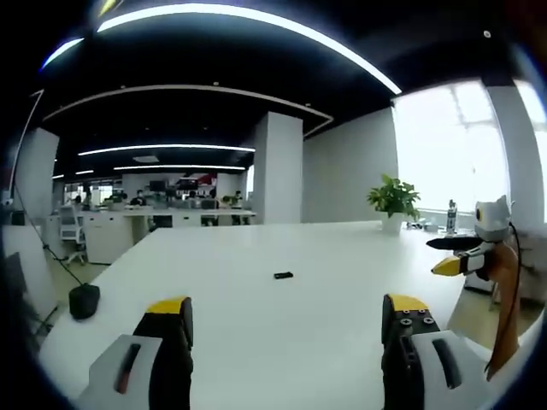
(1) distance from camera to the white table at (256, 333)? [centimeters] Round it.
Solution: about 20 centimeters
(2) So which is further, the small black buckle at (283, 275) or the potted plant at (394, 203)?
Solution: the potted plant
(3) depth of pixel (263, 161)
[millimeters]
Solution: about 3198 millimeters
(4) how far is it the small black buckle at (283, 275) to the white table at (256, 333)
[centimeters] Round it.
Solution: about 20 centimeters
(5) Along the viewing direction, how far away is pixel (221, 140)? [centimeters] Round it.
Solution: about 434 centimeters
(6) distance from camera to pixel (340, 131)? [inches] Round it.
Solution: about 121 inches
